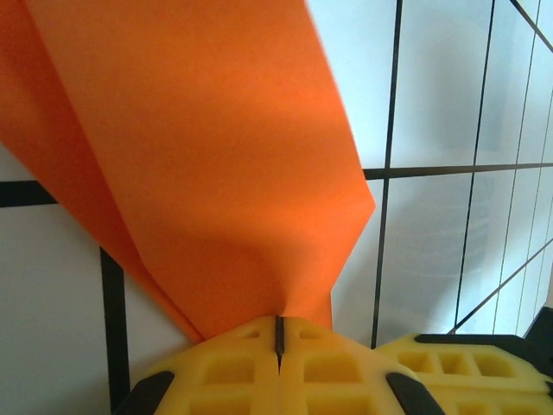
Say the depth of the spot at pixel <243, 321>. 8.5 cm
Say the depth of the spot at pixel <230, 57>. 6.8 cm
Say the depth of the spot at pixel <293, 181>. 8.6 cm
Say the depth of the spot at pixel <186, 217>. 6.8 cm
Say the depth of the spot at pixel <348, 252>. 11.5 cm
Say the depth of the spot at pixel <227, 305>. 8.1 cm
